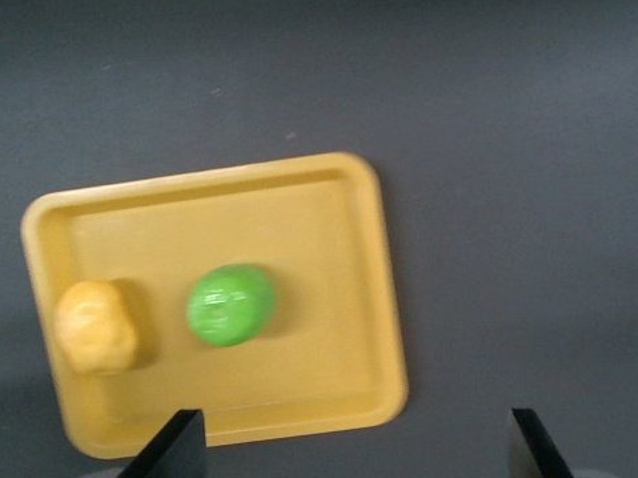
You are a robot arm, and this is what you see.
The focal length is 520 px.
More than 500 millimeters wide: is that true of the tray?
1: Yes
2: No
2
